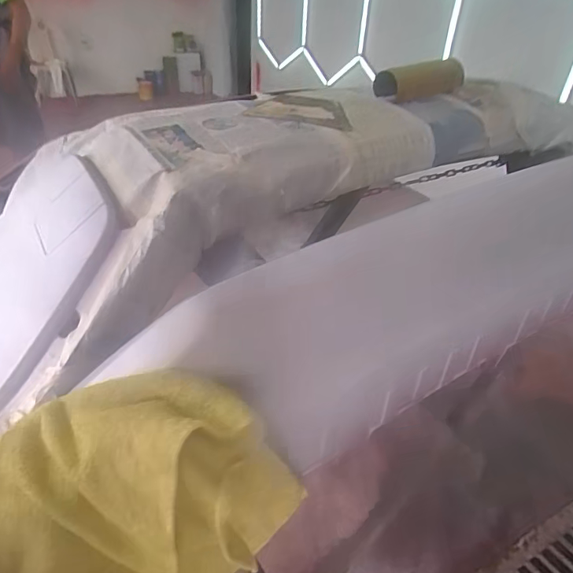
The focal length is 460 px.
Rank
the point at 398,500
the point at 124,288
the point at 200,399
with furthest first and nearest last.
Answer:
the point at 398,500, the point at 124,288, the point at 200,399

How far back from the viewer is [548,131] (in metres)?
0.773

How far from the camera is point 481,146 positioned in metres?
0.689

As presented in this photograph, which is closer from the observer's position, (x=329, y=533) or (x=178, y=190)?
(x=178, y=190)

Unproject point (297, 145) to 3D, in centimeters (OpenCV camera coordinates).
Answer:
(1.2, -16.2, 52.9)

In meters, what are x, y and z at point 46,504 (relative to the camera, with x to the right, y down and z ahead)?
(-0.140, 0.127, 0.269)

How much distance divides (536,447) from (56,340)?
163.2 cm

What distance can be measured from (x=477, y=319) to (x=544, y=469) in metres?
1.252

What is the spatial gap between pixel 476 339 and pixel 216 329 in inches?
14.31

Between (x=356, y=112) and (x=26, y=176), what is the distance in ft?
1.467

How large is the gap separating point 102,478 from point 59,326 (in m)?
0.181

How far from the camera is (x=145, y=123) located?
55.7 centimetres

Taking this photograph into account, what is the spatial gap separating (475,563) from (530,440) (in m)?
0.543

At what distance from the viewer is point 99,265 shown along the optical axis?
0.421 m

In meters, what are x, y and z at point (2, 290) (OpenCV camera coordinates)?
(-0.296, 0.004, 0.479)

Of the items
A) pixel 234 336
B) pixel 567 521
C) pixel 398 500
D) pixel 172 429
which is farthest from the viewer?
pixel 567 521

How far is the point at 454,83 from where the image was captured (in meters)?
0.686

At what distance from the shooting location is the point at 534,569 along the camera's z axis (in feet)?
4.068

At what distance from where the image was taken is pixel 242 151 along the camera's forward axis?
1.649ft

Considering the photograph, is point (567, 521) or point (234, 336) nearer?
point (234, 336)

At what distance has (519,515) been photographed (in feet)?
4.293

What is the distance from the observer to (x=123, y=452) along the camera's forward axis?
0.271 metres
